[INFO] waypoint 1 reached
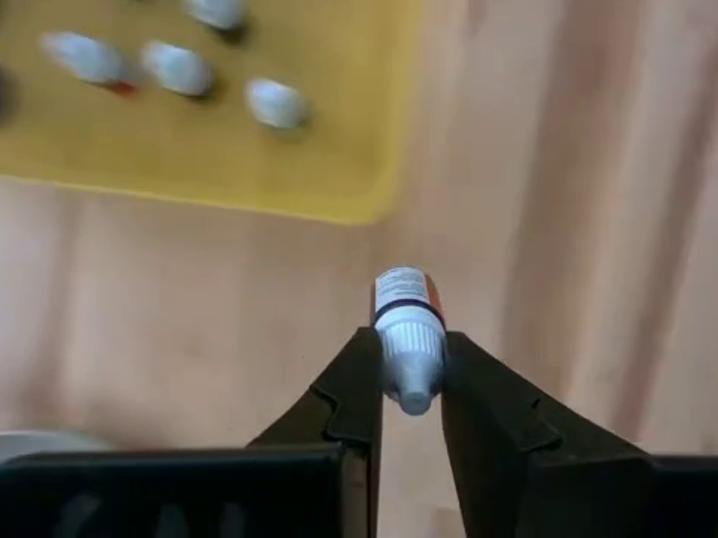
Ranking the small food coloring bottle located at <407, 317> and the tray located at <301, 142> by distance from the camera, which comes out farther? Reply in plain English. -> Of the small food coloring bottle located at <407, 317> and the tray located at <301, 142>, the camera is farther from the tray.
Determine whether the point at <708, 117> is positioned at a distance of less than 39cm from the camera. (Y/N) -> Y.
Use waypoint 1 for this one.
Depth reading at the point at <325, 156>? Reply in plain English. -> The point at <325, 156> lies at roughly 24.2cm from the camera.
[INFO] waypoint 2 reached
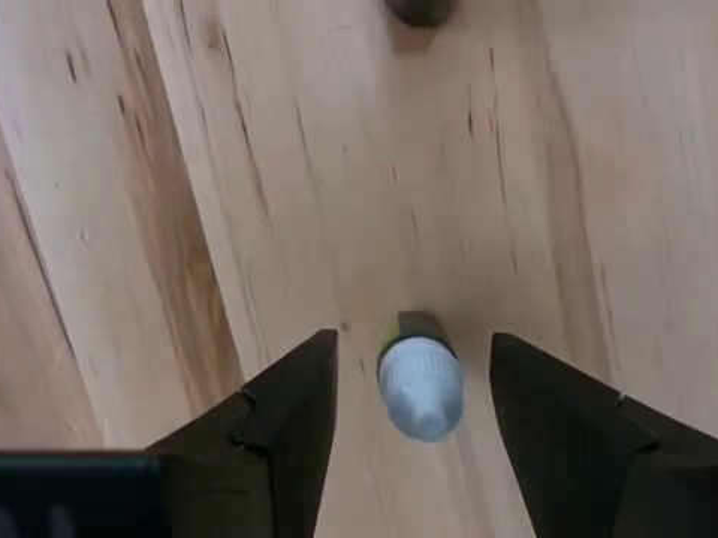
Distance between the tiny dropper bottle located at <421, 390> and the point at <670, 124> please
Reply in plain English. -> Straight-line distance, the tiny dropper bottle located at <421, 390> to the point at <670, 124>: 9.5cm.
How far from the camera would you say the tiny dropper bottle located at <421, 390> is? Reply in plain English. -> Along the camera's viewing axis, the tiny dropper bottle located at <421, 390> is 9.2cm out.
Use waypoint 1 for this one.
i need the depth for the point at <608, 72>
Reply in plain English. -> The point at <608, 72> sits 23.1cm from the camera.
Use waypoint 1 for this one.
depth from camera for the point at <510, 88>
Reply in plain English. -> The photo places the point at <510, 88> at a depth of 23.4cm.
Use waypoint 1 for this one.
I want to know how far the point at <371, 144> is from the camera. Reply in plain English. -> The point at <371, 144> lies at roughly 24.0cm from the camera.
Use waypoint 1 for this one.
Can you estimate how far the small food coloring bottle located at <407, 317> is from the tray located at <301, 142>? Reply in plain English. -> A straight line from the tray located at <301, 142> to the small food coloring bottle located at <407, 317> would be 16.0cm long.
